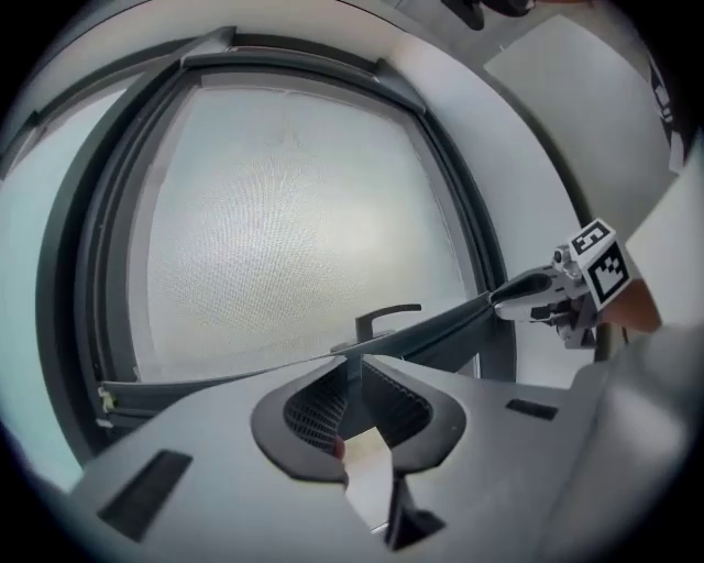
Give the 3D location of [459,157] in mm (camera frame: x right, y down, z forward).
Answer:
(367, -420, 437)

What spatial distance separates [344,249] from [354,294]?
0.086 metres

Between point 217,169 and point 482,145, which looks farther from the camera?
point 482,145

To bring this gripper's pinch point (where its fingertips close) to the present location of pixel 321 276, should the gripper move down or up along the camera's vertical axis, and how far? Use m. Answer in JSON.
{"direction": "up", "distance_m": 0.058}

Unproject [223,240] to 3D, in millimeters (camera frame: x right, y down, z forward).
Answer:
(-202, -62, 219)

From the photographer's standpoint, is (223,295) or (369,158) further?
(369,158)

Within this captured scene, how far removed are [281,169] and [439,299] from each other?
46.7cm

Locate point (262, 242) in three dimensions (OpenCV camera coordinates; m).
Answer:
(-0.145, -0.060, 0.245)

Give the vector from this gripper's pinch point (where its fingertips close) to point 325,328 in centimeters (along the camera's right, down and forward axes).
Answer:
(-5.3, 2.6, 15.2)

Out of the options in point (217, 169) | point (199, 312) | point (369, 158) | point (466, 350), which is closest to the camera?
point (199, 312)

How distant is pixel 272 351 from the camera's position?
221 mm

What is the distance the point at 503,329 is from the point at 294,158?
708 mm

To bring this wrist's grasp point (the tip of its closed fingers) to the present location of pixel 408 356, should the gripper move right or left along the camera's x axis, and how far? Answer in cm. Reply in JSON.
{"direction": "right", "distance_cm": 7.9}

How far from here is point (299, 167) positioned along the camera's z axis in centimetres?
29.9

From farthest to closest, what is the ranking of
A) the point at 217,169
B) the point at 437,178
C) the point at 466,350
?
the point at 437,178
the point at 466,350
the point at 217,169

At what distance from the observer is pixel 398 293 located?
0.341 m

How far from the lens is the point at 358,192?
350 millimetres

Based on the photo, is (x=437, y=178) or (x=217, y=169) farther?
(x=437, y=178)

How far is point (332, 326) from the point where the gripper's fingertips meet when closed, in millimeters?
165

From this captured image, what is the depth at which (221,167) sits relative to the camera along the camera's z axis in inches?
8.99

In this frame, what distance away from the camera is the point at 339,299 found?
0.927ft

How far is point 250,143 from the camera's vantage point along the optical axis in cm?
25.9

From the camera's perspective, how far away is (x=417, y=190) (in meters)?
0.456

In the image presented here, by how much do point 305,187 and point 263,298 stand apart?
0.735 feet

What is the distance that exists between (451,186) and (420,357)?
512mm

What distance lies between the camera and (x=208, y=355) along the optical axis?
0.591ft

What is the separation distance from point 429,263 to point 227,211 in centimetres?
45.0
